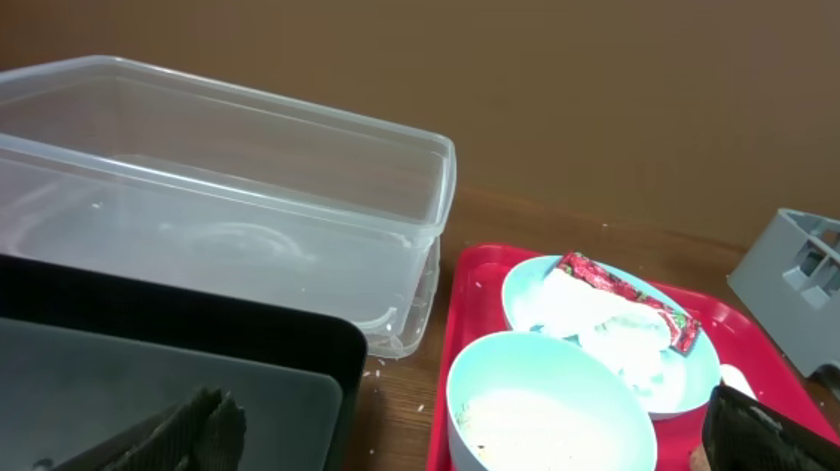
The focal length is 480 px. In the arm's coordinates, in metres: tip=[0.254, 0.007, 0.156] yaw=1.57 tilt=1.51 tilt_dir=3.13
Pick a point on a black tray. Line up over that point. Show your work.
Black tray: at (113, 342)
Spot straight below the gripper: below the image
Offset right in the image ≈ -0.179 m
Offset up in the image ≈ 0.151 m
Image right, in the arm's axes = (cos(yaw), sin(yaw)) = (cos(1.57), sin(1.57)) = (0.001, 1.000)
Image up, in the arm's axes = (-sin(yaw), cos(yaw)) = (-1.000, 0.001)
Move = offset right · image right + offset up · image up = -0.179 · (0.001, 1.000) + 0.151 · (-1.000, 0.001) = (-0.151, -0.179) m
New position = tip + move = (0.254, 0.007) + (-0.151, -0.179) = (0.103, -0.172) m
Length of the move = √((-0.151)² + (-0.179)²) = 0.234 m
Lined up before the move (within 0.02 m)? 0.234 ≥ 0.02, so no
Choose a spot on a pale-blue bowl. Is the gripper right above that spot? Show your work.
Pale-blue bowl: at (702, 363)
Spot straight below the gripper: below the image
Offset right in the image ≈ 0.233 m
Offset up in the image ≈ 0.227 m
Image right, in the arm's axes = (cos(yaw), sin(yaw)) = (cos(1.57), sin(1.57)) = (0.001, 1.000)
Image up, in the arm's axes = (-sin(yaw), cos(yaw)) = (-1.000, 0.001)
Move = offset right · image right + offset up · image up = 0.233 · (0.001, 1.000) + 0.227 · (-1.000, 0.001) = (-0.227, 0.233) m
New position = tip + move = (0.254, 0.007) + (-0.227, 0.233) = (0.027, 0.240) m
Length of the move = √((-0.227)² + 0.233²) = 0.325 m
Lined up (within 0.02 m)? 0.325 ≥ 0.02, so no
